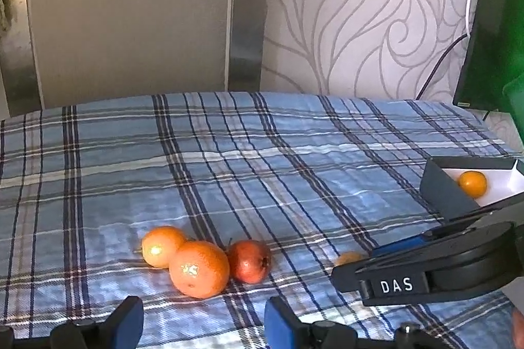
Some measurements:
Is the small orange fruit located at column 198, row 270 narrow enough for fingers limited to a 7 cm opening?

yes

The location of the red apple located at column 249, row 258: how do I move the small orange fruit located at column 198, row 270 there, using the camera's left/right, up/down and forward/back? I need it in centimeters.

3.4 cm to the right, 0.6 cm up, 1.6 cm forward

